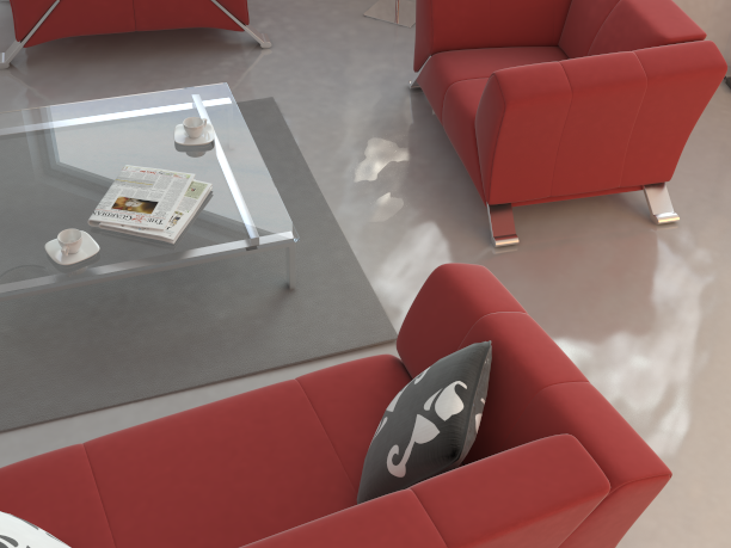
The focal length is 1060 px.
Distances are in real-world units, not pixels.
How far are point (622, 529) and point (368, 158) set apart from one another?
7.88 ft

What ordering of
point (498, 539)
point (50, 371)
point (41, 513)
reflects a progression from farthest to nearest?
point (50, 371) → point (41, 513) → point (498, 539)

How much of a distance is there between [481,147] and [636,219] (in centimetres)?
77

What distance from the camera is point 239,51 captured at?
5284mm

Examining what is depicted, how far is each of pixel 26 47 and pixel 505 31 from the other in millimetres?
2230

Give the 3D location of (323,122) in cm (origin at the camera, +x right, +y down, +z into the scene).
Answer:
(-19, -69, 482)

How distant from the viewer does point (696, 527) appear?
10.4ft

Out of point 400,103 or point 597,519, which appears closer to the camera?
point 597,519

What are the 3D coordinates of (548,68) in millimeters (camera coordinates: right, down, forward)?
(681, -764, 3875)

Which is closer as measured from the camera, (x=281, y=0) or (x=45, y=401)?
(x=45, y=401)

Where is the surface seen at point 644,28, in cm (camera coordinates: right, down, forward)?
(111, -98, 412)

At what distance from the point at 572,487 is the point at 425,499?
329 millimetres

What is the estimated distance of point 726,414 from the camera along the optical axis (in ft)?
11.5

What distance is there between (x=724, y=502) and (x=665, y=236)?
1329 mm

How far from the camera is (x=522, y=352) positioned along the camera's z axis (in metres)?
2.71

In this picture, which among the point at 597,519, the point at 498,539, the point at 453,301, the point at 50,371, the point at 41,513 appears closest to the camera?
the point at 498,539

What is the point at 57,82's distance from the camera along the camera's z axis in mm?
5000

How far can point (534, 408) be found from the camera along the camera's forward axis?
8.54 ft

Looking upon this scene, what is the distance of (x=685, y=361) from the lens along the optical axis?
12.1 feet

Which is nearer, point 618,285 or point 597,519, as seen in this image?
point 597,519

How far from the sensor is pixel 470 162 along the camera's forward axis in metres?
4.23

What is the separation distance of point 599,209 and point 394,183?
2.84ft

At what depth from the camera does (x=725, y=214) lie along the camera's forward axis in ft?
14.3
